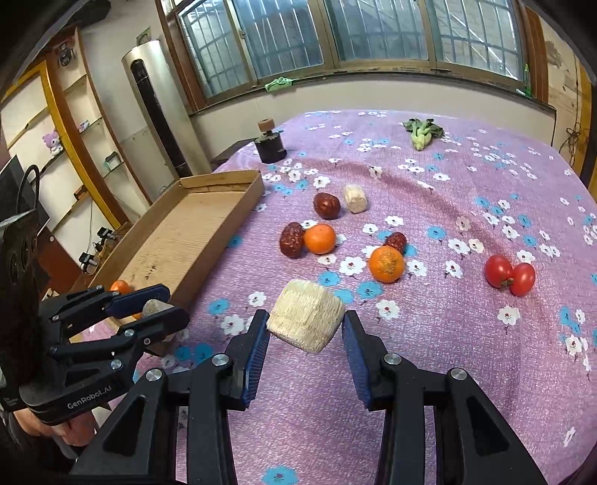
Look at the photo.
Applying a synthetic depth-of-field filter focused right near the lens, which would lose more detail, the tomato at (498, 268) or the wrinkled date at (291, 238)? the wrinkled date
If the wrinkled date stays put and the tomato at (498, 268) is nudged so they touch, which way is the tomato at (498, 268) nudged, left or right, as the camera sees it? left
If this shot were printed on clear film and looked at from the back, would the wrinkled date appear on the right or left of the tomato at (498, 268)? right
If a sensor reports each object's distance from the lens in meters, which reading would be higher, the tomato at (498, 268) or the wrinkled date? the wrinkled date
